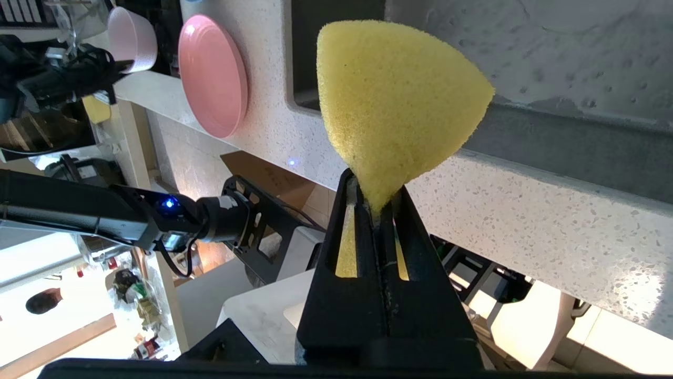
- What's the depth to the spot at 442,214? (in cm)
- approx. 37.3 centimeters
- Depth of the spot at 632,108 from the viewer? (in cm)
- approx. 39.8 centimeters
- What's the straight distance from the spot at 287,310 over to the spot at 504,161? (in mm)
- approx. 271 millimeters
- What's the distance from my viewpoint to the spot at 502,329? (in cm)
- approx. 108.9 centimeters
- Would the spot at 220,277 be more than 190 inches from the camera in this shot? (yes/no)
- no
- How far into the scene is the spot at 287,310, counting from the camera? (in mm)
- approx. 371 millimeters
